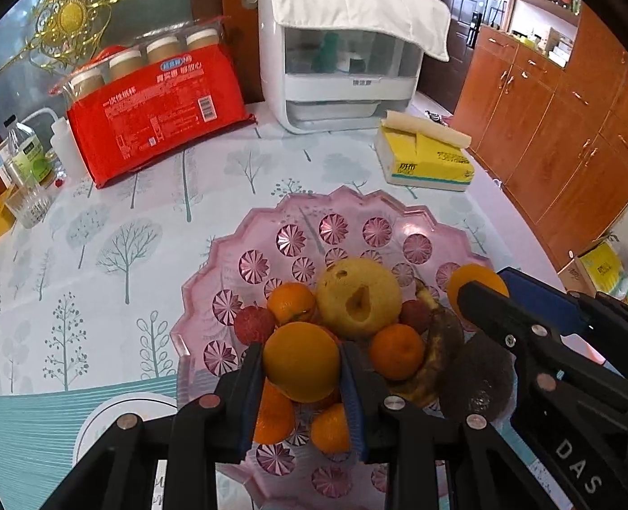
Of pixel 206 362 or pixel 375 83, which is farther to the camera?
pixel 375 83

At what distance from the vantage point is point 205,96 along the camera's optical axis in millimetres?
364

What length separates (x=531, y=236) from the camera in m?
0.352

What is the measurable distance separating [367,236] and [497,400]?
0.187m

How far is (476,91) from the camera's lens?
1461mm

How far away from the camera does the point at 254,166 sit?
380mm

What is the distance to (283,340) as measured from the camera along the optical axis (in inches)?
4.09

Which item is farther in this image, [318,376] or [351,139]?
[351,139]

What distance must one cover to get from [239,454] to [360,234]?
0.230 metres

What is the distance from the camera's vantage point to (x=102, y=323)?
0.231 m

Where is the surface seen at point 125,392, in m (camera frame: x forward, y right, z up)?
(0.194, -0.179, -0.128)

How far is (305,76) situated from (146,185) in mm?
282

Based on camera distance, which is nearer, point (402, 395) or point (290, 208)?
point (402, 395)

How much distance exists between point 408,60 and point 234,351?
0.493 m

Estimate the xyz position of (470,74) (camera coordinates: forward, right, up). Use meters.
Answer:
(1.436, 1.135, 1.318)

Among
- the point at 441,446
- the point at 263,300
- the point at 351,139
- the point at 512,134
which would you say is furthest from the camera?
the point at 512,134

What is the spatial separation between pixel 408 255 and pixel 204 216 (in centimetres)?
24.0

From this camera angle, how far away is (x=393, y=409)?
71 mm

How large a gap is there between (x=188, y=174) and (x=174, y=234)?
118 mm

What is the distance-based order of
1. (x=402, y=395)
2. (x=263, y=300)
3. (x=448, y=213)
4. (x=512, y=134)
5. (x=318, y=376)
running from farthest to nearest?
(x=512, y=134)
(x=448, y=213)
(x=263, y=300)
(x=402, y=395)
(x=318, y=376)

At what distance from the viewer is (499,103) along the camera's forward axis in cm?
132.4

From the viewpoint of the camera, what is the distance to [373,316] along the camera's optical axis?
0.680ft

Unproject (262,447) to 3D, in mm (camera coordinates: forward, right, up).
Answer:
(147, -32, -126)
